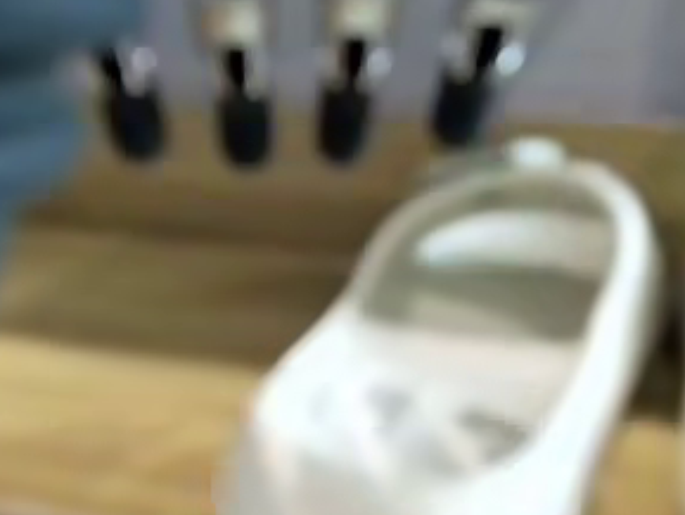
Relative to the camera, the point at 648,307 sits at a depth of 22.1 cm.
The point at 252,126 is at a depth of 17.8 cm.
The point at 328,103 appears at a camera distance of 17.6 cm.
